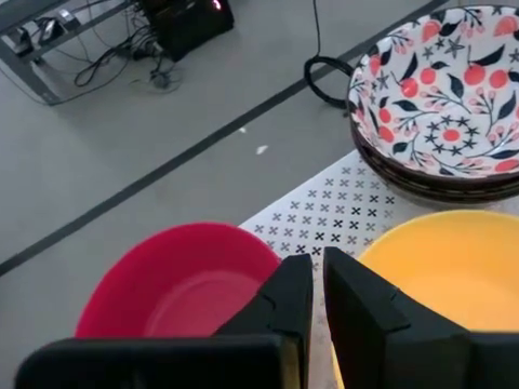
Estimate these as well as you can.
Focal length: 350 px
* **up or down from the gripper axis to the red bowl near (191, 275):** down
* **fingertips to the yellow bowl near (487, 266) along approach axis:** 5.7 cm
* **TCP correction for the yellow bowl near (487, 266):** right: 9.4 cm, then down: 3.7 cm
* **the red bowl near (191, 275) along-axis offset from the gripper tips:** 9.3 cm
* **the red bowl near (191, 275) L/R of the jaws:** left
